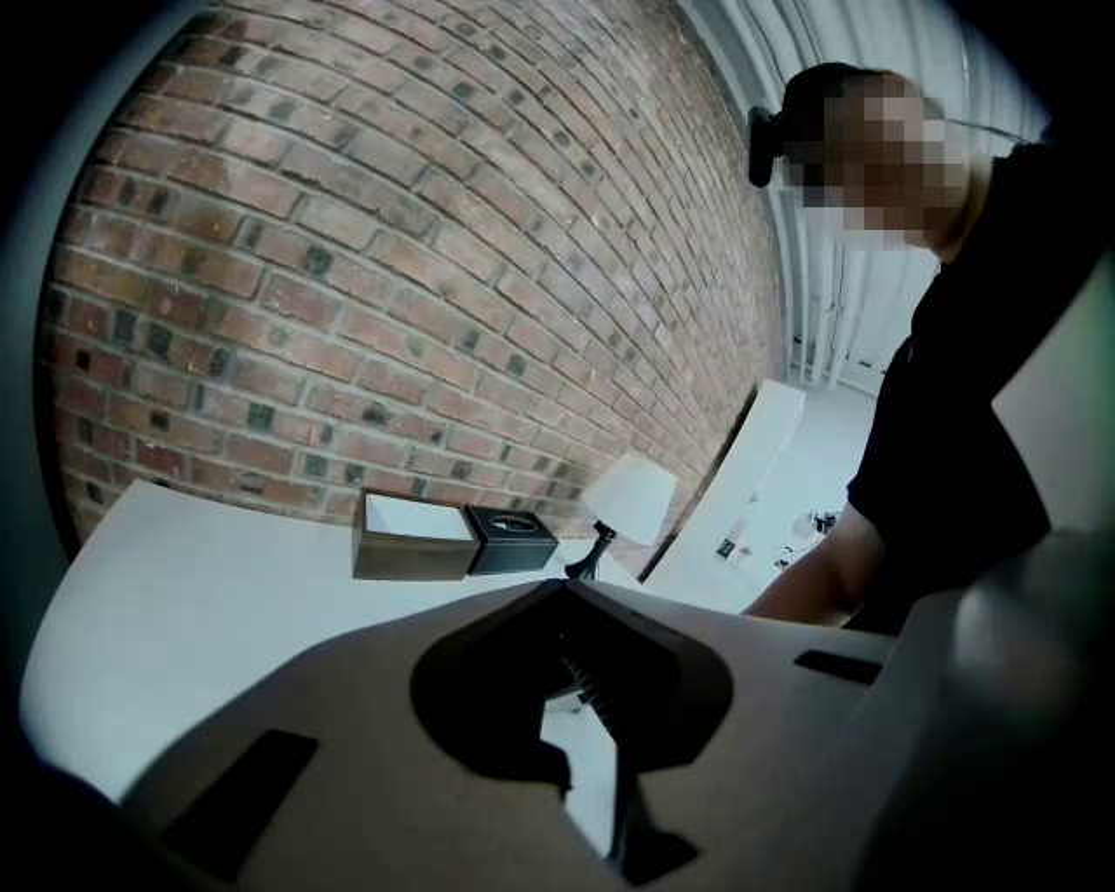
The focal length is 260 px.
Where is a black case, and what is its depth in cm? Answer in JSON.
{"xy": [506, 549], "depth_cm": 50.6}
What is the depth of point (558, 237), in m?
0.42
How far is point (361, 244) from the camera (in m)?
0.26
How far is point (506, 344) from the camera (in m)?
0.47
